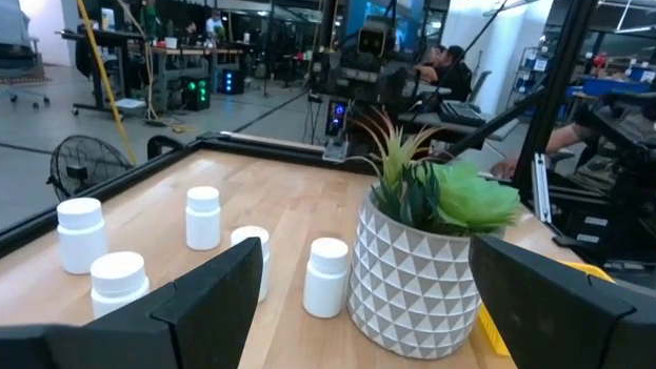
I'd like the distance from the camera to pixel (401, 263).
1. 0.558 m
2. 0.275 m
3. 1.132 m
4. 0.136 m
2
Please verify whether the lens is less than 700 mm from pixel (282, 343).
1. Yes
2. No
1
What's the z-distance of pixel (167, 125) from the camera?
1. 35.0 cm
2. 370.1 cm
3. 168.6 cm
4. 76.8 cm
2
